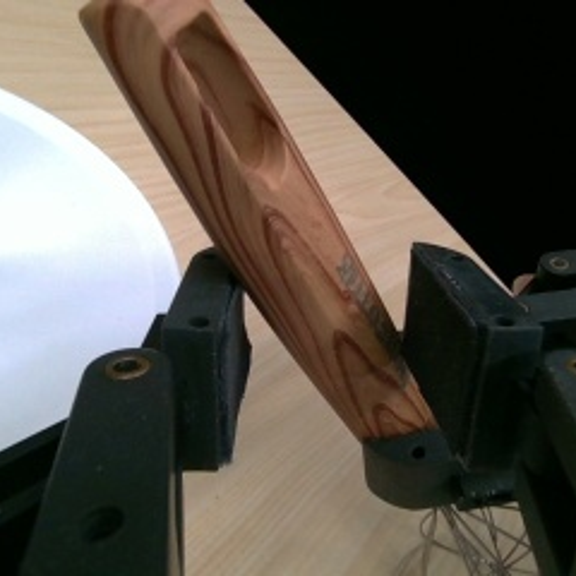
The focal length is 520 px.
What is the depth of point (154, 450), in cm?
5.9
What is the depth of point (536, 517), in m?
0.072
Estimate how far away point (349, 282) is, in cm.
9.3
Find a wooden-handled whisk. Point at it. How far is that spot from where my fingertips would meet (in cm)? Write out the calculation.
Where the fingertips would meet: pixel (339, 297), depth ≈ 11.2 cm
Wooden-handled whisk: pixel (265, 205), depth ≈ 8.5 cm
Ahead = object depth − fingertip depth = 8.5 − 11.2 = -2.7 cm
Right of the fingertips ≈ -1.4 cm
Down from the fingertips ≈ -1.5 cm
Straight-line distance = √(ahead² + right² + down²) = √((-2.7)² + (-1.4)² + (-1.5)²) = 3.4 cm
